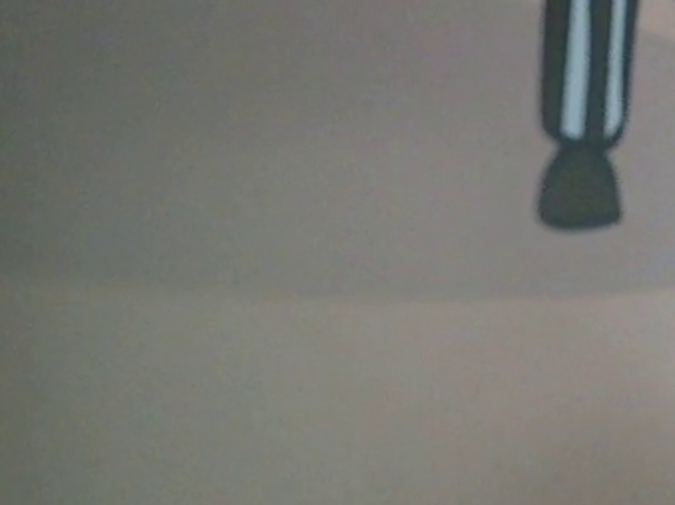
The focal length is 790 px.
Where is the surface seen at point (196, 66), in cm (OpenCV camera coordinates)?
(-0.6, -0.8, 3.4)

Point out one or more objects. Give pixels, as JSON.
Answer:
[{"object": "pink tin", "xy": [318, 106]}]

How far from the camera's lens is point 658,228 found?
5.2 cm

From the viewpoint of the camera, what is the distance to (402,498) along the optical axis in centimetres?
3.6

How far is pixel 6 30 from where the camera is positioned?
3.0 centimetres

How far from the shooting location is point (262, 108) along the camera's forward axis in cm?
3.5

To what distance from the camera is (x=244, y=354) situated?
34mm

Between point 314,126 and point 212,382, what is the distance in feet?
0.04

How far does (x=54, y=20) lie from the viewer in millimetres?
31

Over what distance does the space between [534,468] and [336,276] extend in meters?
0.02

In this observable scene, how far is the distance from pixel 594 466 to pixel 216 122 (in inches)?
1.15

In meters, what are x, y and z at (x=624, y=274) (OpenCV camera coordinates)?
(0.019, 0.002, 0.049)

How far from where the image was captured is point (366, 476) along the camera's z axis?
3.5 centimetres

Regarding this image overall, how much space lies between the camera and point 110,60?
0.105ft
